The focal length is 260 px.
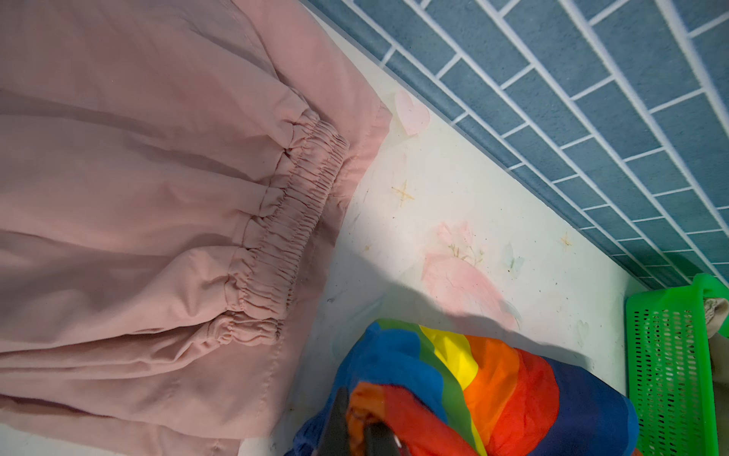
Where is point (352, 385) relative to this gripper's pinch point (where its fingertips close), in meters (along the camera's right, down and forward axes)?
(-0.001, 0.003, 0.013)

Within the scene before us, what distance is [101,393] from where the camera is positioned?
14.8cm

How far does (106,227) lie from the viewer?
5.75 inches

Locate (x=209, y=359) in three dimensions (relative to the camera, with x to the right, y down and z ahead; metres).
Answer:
(-0.101, 0.073, 0.175)

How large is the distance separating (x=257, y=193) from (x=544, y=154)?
0.391 meters

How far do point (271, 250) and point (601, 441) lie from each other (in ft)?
1.280

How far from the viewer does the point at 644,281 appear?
0.554 meters

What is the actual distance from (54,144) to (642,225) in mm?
687

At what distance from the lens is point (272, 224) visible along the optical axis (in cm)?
16.7

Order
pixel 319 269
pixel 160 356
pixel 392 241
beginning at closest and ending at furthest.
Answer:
pixel 160 356
pixel 319 269
pixel 392 241

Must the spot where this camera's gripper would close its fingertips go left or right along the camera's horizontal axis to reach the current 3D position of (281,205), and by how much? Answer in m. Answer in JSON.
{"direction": "left", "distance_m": 0.049}

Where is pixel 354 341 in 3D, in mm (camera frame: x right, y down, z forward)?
(-2, 83, 238)

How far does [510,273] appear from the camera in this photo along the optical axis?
1.169ft

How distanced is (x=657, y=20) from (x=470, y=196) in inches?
7.58

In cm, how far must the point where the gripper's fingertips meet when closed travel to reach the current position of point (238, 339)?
10.7

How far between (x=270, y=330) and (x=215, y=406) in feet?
0.193

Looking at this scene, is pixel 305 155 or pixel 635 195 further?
pixel 635 195

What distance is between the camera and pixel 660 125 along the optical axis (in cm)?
27.7

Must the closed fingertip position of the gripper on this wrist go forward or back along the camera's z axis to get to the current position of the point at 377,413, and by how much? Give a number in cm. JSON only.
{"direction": "back", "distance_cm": 1.8}

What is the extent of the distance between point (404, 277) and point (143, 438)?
0.757ft

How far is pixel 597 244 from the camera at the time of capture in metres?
0.495

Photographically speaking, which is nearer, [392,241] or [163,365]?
[163,365]

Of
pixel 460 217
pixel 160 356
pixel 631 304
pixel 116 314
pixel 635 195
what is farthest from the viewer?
pixel 631 304

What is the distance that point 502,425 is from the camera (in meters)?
0.246

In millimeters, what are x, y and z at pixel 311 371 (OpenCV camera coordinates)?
(-38, 100, 216)

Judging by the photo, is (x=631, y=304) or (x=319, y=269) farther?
(x=631, y=304)

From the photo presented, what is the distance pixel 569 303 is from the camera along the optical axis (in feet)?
1.375
